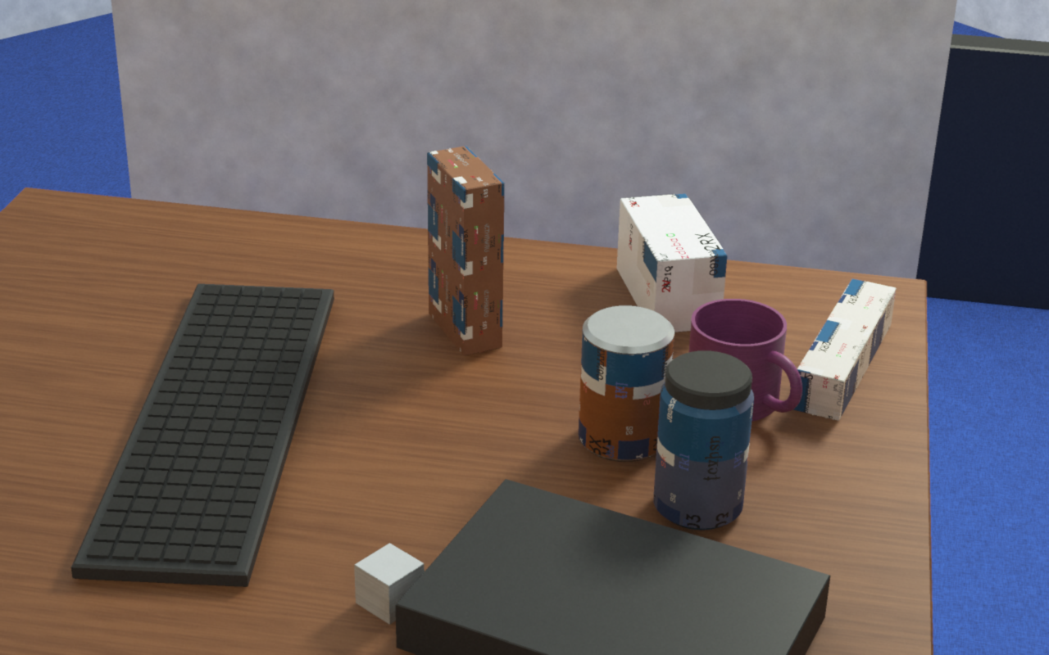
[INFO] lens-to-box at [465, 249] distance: 152 centimetres.
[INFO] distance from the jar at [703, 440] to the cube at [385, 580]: 26 centimetres.
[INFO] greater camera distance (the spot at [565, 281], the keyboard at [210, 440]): The spot at [565, 281].
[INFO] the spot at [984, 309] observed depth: 348 centimetres.
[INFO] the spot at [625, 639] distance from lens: 118 centimetres.
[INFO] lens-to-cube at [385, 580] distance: 124 centimetres.
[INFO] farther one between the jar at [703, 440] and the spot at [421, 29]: The spot at [421, 29].
